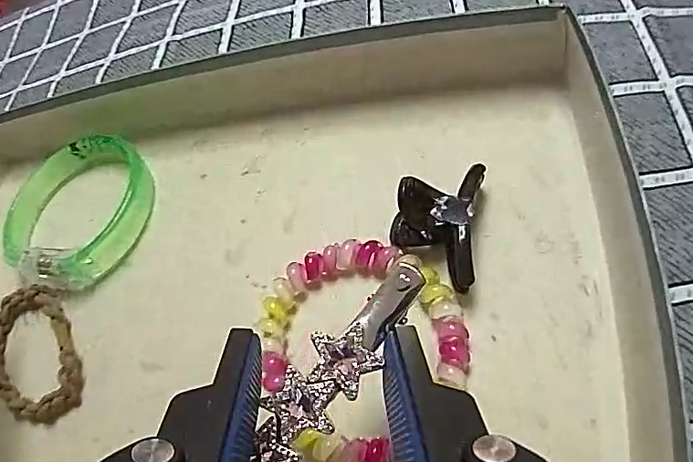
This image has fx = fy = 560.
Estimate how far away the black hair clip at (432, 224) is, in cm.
17.9
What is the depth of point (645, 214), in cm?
12.8
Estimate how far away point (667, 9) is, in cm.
20.6
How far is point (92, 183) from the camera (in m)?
0.244
